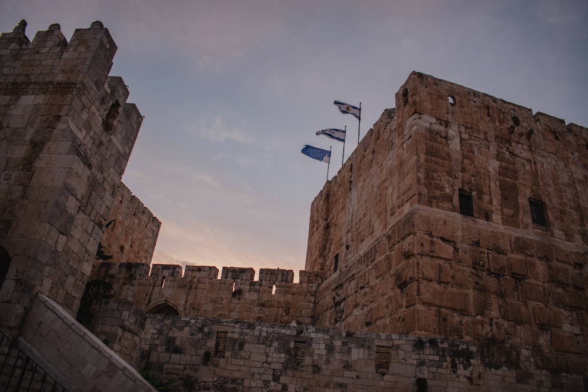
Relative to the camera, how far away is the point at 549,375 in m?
9.95

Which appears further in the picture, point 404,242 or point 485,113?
point 485,113

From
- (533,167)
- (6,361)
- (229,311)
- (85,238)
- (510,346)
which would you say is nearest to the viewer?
(6,361)

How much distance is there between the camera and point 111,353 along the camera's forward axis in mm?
6996

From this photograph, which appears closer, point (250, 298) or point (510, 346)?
point (510, 346)

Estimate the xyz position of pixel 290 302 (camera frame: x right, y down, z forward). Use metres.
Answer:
(-0.14, 3.84, 16.42)

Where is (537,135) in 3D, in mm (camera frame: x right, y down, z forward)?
(7420, -1844, 13922)

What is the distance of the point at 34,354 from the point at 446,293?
8122 millimetres

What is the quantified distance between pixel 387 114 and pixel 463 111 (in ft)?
8.48

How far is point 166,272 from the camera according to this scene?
16.8 meters

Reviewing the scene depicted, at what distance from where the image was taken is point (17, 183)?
7.86 m

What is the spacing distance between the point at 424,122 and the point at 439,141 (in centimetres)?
65

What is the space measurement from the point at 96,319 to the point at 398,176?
827 centimetres

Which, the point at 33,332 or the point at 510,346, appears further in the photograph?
the point at 510,346

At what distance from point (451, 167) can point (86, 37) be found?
9.13m

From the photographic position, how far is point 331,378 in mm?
8633

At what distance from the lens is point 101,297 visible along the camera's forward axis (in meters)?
15.9

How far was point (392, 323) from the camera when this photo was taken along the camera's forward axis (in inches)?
422

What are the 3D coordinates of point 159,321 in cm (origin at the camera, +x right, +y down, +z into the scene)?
(-284, 263, 961)

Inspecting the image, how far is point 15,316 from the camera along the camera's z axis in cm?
691

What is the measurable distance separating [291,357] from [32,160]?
19.5 feet

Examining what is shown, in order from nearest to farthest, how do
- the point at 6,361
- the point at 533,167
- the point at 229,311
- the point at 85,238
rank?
the point at 6,361
the point at 85,238
the point at 533,167
the point at 229,311

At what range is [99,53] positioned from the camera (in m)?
8.96
